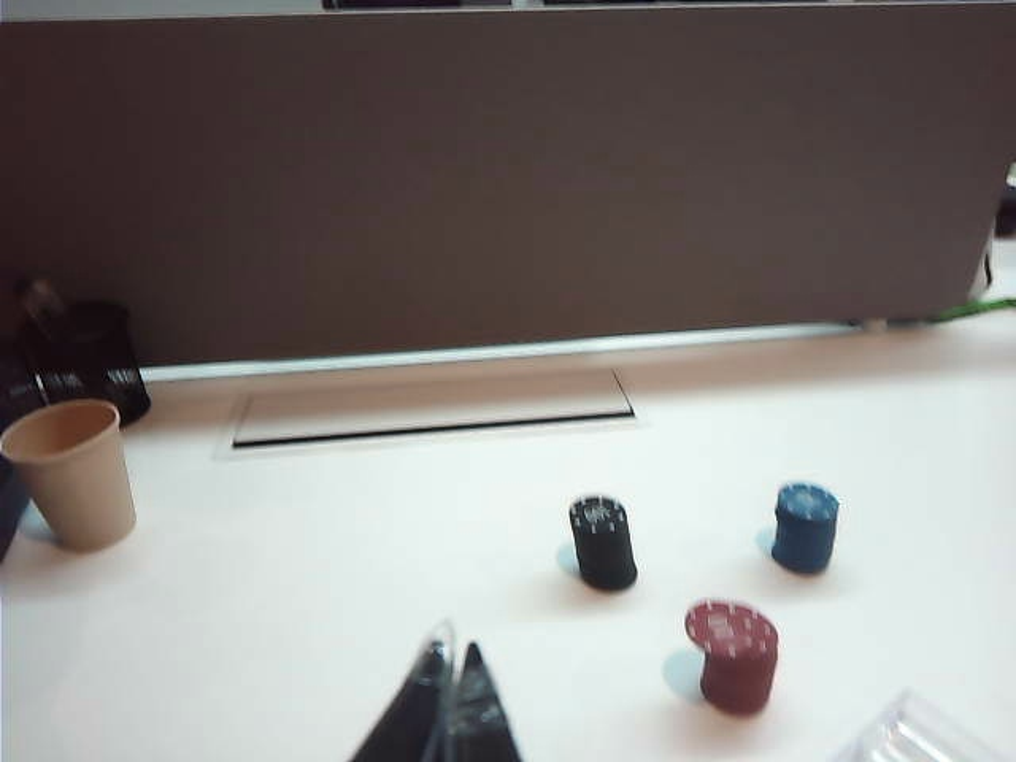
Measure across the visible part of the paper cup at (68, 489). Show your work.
True size ≈ 10.9 cm
Endpoints: (54, 405), (78, 549)
Size in the image = √((78 - 54)² + (549 - 405)²) = 146 px
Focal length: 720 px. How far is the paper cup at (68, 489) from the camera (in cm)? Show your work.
Depth = focal length × true size / size in the image = 720 × 10.9 / 146 = 53.8 cm
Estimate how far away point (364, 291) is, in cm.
73.0
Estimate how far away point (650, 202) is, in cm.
71.1
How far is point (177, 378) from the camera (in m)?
0.78
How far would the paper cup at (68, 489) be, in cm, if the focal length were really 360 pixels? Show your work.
Depth = focal length × true size / size in the image = 360 × 10.9 / 146 = 26.9 cm
